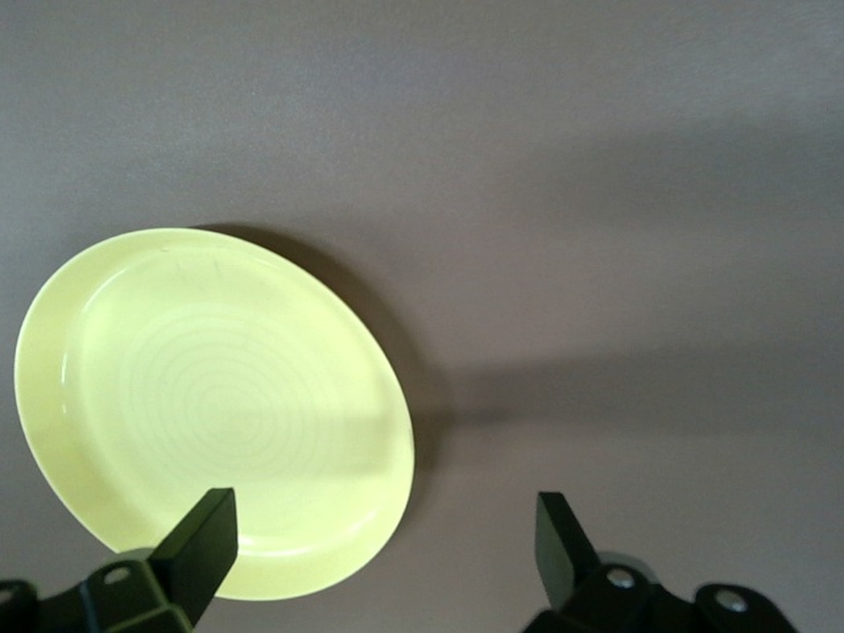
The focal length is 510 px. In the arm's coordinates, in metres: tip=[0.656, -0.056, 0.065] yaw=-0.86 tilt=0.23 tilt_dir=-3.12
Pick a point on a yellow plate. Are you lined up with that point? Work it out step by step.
Yellow plate: pixel (197, 397)
Where the gripper would land: (421, 409)
Error right in the picture ≈ -0.105 m
Error up in the picture ≈ 0.002 m
Picture right, in the arm's axes = (cos(yaw), sin(yaw)) = (cos(-0.86), sin(-0.86)) = (0.652, -0.758)
Picture up, in the arm's axes = (-sin(yaw), cos(yaw)) = (0.758, 0.652)
Move = error right × picture right + error up × picture up = -0.105 × (0.652, -0.758) + 0.002 × (0.758, 0.652) = (-0.067, 0.081) m
Target = tip + move = (0.656, -0.056) + (-0.067, 0.081) = (0.589, 0.025) m
Distance to move = √((-0.067)² + 0.081²) = 0.105 m
Lined up (within 0.02 m)? 0.105 ≥ 0.02, so no
